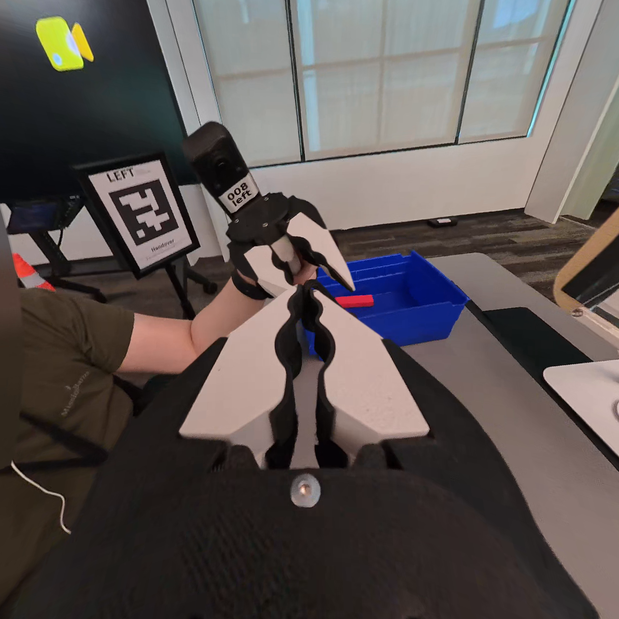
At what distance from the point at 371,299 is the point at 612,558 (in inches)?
19.02

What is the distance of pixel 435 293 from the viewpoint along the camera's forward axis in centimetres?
55.0

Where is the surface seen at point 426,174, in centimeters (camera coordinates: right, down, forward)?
(121.3, -140.8, 270.3)

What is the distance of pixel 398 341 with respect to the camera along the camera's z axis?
1.657 feet

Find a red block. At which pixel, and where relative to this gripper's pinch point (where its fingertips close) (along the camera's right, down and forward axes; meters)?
(355, 300), offset (0.112, -0.007, 0.473)

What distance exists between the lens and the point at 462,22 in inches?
83.57

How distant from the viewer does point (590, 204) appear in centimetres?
260.8

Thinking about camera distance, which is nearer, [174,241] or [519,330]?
[519,330]

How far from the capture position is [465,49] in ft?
7.265

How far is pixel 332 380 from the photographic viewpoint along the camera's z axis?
7.8 centimetres

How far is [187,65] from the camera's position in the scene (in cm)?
211.1

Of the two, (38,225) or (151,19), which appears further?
(38,225)

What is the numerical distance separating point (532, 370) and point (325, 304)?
0.512 metres

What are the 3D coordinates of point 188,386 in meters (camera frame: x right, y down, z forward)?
(-0.036, 0.023, 0.077)

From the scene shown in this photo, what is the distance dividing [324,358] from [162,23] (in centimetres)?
300.0

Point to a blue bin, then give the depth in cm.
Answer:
[418,321], 47.2 cm

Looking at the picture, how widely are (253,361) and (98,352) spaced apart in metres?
0.445

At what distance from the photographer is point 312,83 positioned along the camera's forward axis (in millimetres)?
2282
